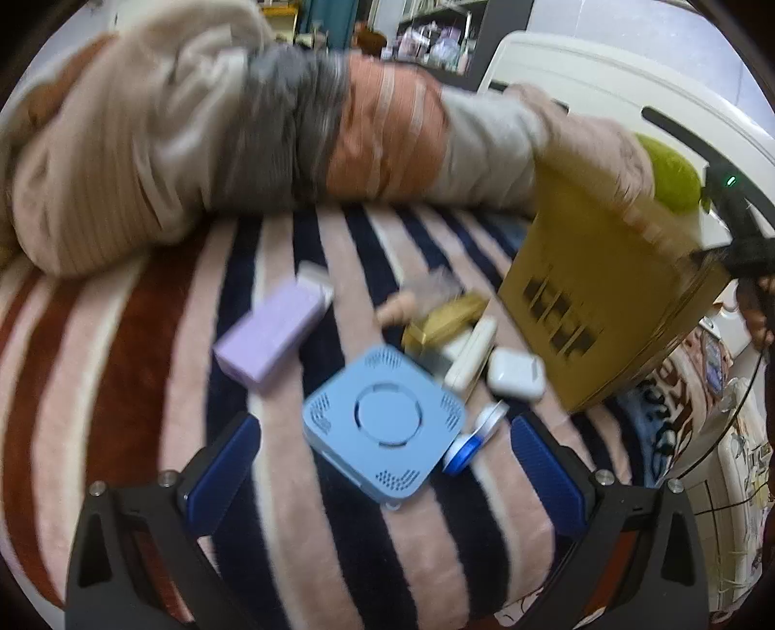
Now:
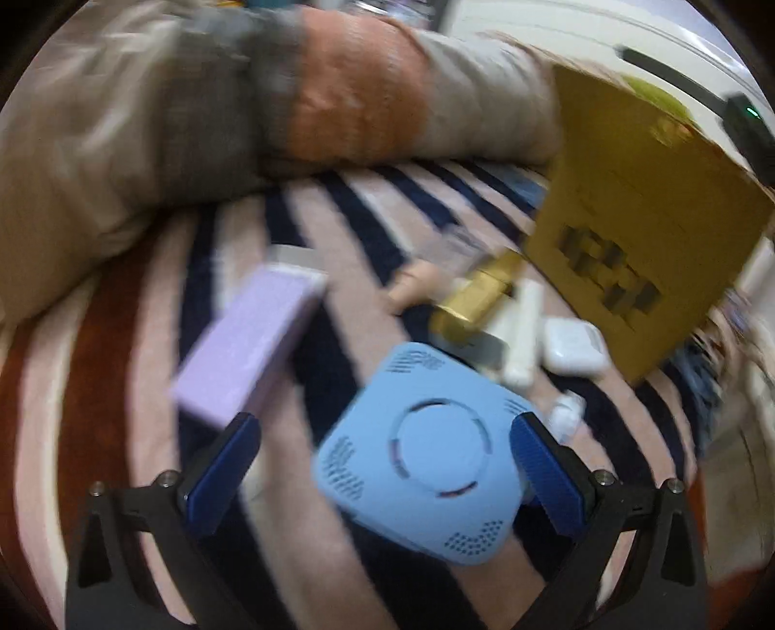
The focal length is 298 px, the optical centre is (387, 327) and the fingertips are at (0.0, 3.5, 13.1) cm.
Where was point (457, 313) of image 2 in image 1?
[421, 332]
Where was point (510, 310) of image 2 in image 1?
[465, 336]
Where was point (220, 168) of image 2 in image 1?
[263, 189]
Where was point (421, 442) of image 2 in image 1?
[375, 408]
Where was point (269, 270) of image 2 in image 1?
[295, 280]
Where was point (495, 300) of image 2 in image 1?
[458, 328]
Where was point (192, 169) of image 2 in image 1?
[241, 187]
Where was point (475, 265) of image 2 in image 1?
[448, 300]
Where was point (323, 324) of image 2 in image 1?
[327, 326]
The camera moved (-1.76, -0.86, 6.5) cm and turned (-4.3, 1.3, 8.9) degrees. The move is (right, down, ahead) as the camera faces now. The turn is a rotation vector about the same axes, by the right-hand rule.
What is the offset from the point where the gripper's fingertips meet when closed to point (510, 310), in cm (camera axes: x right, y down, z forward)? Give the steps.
Same point in image 1: (465, 336)
Lens distortion: too large to triangulate
Estimated depth ≈ 16.7 cm
Right of the camera ≈ 7.4 cm
Down from the camera ≈ -1.0 cm
Offset = (right, down, depth) − fingertips = (7.4, -1.0, 16.7) − (0.0, 3.5, 13.1) = (7.4, -4.5, 3.6) cm
Between the fingers? no
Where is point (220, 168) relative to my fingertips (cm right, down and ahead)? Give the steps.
Same point in image 1: (263, 189)
Lens distortion: too large to triangulate
Estimated depth ≈ 21.3 cm
Right of the camera ≈ -15.3 cm
Down from the camera ≈ -14.6 cm
Offset = (right, down, depth) − fingertips = (-15.3, -14.6, 21.3) − (0.0, 3.5, 13.1) = (-15.3, -18.1, 8.2) cm
Between the fingers? no
